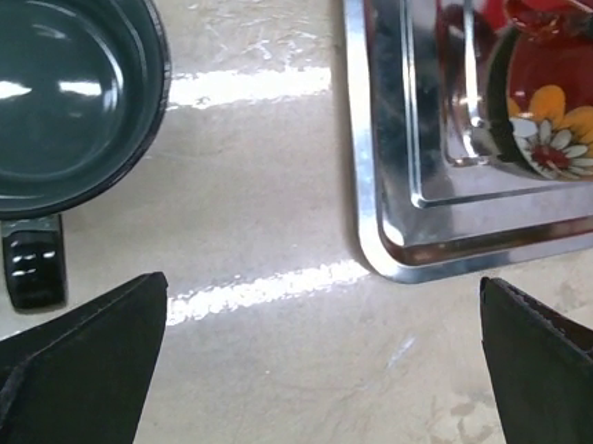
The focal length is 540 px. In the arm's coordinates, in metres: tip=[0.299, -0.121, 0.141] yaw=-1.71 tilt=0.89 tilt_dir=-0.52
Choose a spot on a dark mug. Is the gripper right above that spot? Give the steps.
Dark mug: at (11, 69)
Where the gripper would land: (223, 237)
Offset right in the image ~ -0.087 m
Offset up in the image ~ 0.073 m
Image right, in the arm's axes = (cos(yaw), sin(yaw)) = (cos(-1.71), sin(-1.71)) = (-0.139, -0.990)
Image up, in the arm's axes = (-sin(yaw), cos(yaw)) = (0.990, -0.139)
Move = offset right * image right + offset up * image up = -0.087 * (-0.139, -0.990) + 0.073 * (0.990, -0.139) = (0.084, 0.076) m
Goal = tip + move = (0.299, -0.121) + (0.084, 0.076) = (0.383, -0.045) m
Distance to move = sqrt(0.084**2 + 0.076**2) = 0.113 m
Lined up (within 0.02 m)? 0.113 >= 0.02, so no
